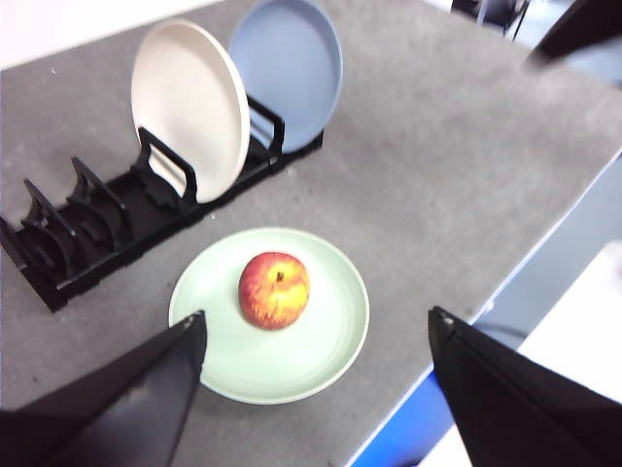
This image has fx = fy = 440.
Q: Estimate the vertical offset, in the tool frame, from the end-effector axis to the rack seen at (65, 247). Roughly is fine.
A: 11 centimeters down
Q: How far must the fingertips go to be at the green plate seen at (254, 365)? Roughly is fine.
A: 32 centimeters
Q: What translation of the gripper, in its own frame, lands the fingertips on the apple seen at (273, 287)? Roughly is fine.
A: 4 centimeters to the left, 12 centimeters down, 26 centimeters forward
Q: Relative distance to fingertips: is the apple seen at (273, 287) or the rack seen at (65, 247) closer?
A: The apple
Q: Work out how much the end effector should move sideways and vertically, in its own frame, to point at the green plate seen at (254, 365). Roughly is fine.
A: 6 centimeters to the left, 20 centimeters down
